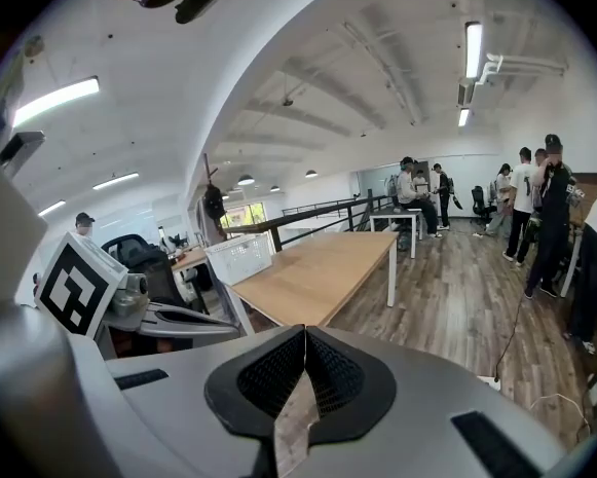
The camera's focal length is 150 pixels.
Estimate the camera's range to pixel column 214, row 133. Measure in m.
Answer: 1.461 meters
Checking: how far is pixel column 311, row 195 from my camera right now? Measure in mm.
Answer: 6428 millimeters
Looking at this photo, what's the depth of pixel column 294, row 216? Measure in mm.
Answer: 1571 millimeters
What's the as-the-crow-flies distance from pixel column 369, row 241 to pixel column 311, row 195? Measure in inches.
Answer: 221.8 inches
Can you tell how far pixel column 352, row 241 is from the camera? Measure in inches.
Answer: 46.8 inches
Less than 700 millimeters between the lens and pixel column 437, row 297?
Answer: No
